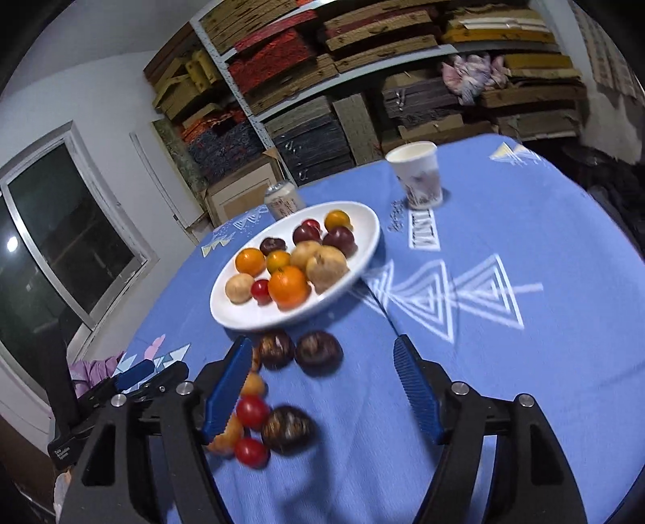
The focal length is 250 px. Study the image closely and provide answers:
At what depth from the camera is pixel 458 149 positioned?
1.396 feet

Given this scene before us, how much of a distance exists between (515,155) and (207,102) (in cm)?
187.7

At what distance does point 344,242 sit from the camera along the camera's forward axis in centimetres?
29.6

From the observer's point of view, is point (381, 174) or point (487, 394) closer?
point (487, 394)

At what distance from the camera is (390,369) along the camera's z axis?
186mm

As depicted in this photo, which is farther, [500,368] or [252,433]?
[252,433]

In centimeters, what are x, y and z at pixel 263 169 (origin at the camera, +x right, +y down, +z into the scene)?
(-34.8, -61.2, 131.7)

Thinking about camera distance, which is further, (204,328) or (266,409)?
(204,328)

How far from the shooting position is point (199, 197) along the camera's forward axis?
1.558 m

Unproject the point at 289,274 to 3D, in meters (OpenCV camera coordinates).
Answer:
(-0.038, -0.001, 0.273)

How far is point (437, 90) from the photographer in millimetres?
877

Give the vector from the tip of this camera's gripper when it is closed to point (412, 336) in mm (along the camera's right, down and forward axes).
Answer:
(69, 12, 55)

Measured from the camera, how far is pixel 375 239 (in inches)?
10.47

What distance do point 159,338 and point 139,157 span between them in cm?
142.6

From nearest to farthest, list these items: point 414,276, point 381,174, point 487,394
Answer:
point 487,394
point 414,276
point 381,174

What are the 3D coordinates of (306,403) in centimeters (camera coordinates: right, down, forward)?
(-1.5, 11.0, 19.4)

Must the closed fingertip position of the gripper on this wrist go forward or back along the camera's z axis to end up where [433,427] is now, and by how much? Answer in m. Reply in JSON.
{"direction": "back", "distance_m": 0.065}

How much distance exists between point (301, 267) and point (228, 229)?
466 mm

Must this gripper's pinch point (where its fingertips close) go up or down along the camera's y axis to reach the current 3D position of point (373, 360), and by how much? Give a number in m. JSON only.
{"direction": "down", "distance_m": 0.036}

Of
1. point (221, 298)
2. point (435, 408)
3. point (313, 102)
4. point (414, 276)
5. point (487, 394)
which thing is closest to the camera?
point (435, 408)

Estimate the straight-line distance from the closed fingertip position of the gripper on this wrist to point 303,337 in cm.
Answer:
10.0

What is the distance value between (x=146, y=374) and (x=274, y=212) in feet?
1.122

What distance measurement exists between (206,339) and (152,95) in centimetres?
197.1

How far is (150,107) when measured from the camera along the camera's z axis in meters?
1.137

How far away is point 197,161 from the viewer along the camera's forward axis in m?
1.501

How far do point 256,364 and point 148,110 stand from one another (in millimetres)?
1944

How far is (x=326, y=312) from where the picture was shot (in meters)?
0.267
